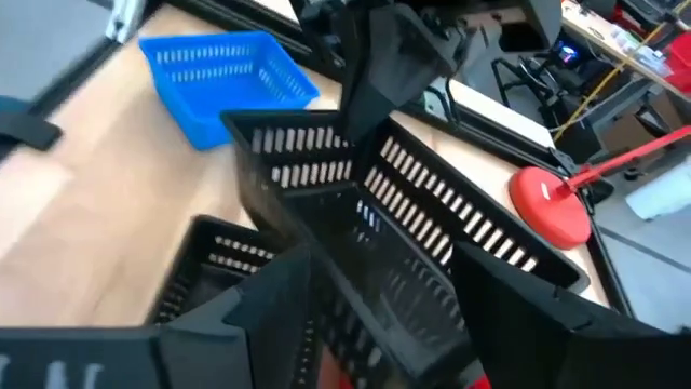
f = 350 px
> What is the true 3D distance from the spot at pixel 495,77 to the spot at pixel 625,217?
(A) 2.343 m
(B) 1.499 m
B
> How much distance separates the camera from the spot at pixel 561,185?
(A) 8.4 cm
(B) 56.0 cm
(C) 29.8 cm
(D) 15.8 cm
B
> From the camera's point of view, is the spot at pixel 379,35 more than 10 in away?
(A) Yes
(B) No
B
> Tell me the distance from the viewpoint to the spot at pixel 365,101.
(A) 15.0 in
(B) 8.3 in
B
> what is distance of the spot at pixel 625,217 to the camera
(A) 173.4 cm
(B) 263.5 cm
B
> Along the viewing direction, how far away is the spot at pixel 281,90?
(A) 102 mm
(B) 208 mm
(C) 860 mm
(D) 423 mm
D
